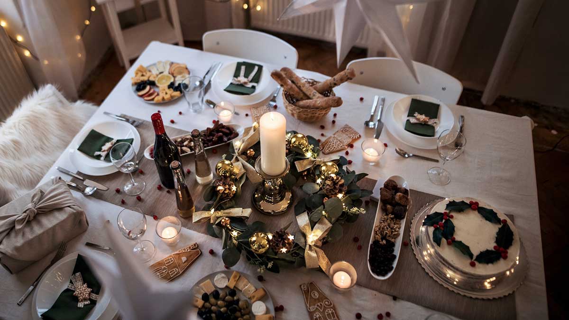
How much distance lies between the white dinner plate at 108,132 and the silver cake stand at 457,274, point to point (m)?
1.21
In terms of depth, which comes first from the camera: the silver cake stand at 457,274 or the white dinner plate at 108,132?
silver cake stand
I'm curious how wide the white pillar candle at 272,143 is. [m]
0.06
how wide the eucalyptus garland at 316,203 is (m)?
0.47
